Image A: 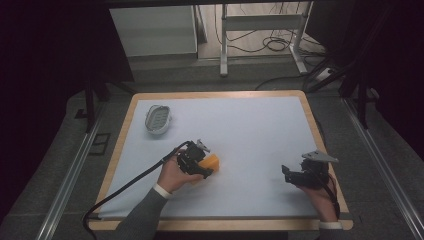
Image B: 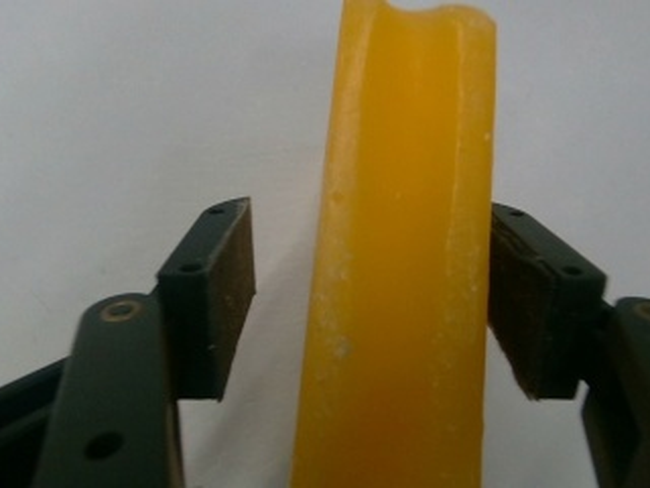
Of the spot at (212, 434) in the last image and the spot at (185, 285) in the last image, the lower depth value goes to the spot at (185, 285) in the last image.
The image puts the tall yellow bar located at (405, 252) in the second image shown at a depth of 7.3 centimetres.
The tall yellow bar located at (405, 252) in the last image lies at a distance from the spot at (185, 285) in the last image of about 3.7 centimetres.
